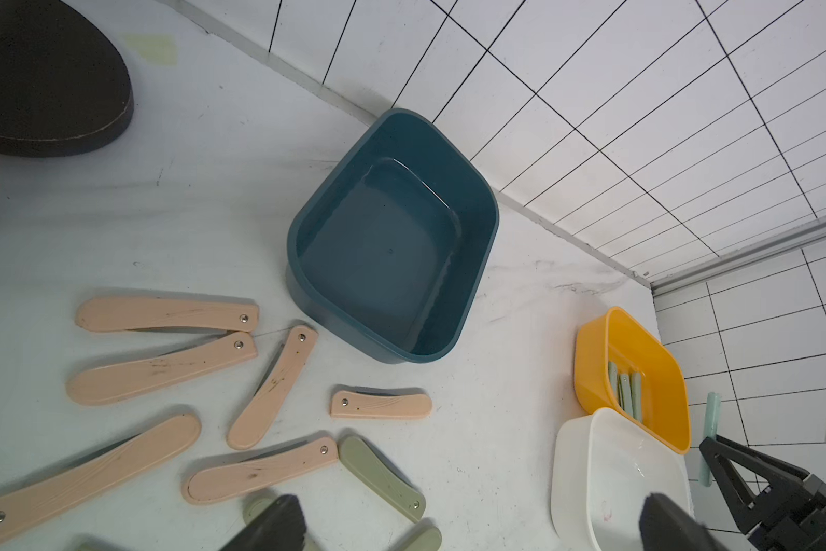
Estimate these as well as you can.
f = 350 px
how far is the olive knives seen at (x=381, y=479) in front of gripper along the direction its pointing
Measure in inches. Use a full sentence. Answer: The remaining forward travel before the fingers are even with the olive knives seen at (x=381, y=479) is 5.8 inches.
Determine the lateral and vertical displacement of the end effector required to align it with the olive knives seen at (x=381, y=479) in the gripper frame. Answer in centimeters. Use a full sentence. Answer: The in-plane displacement from the gripper axis to the olive knives seen at (x=381, y=479) amounts to 7.1 centimeters to the left and 17.0 centimeters down.
